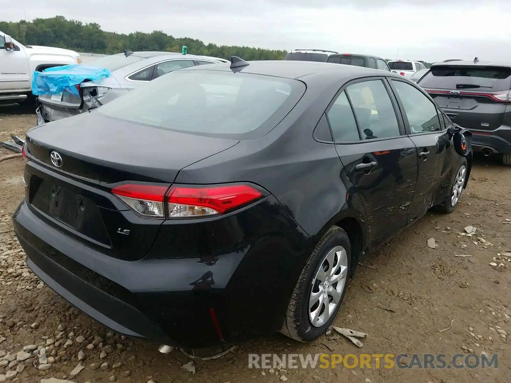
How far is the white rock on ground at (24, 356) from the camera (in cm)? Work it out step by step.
Opposite edges: (16, 360), (30, 353)
Physical size ≈ 8.3 cm
Apparent size = √((30 - 16)² + (360 - 353)²) = 16 px
Focal length ≈ 410 px
Distance from the camera = focal length · physical size / apparent size = 410 · 8.3 / 16 = 212.7 cm
